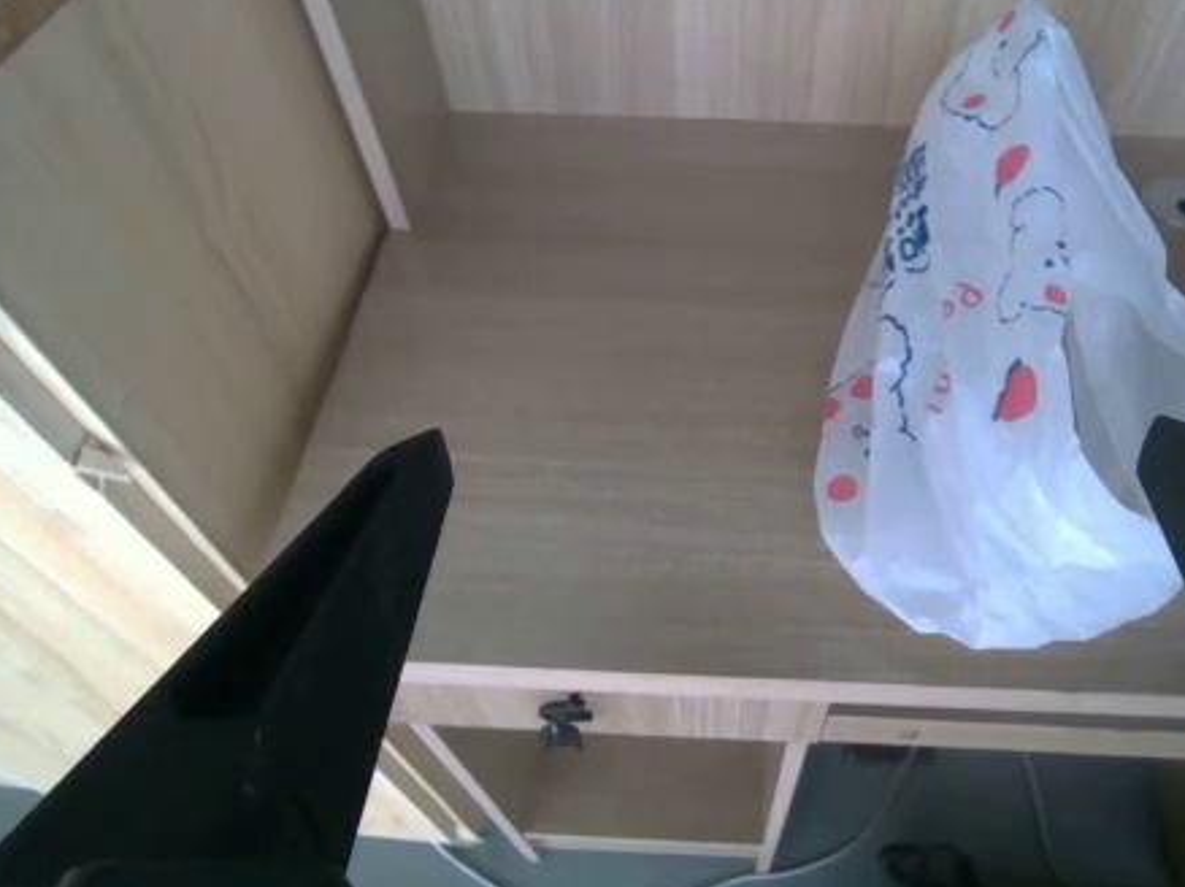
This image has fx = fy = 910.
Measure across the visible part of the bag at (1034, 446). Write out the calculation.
Real span ~ 25.2 cm
Opposite edges: (895, 193), (1129, 620)
Apparent span = sqrt((1129 - 895)**2 + (620 - 193)**2) = 487 px
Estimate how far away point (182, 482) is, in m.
0.441
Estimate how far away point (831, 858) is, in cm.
103.1
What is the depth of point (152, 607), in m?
0.498
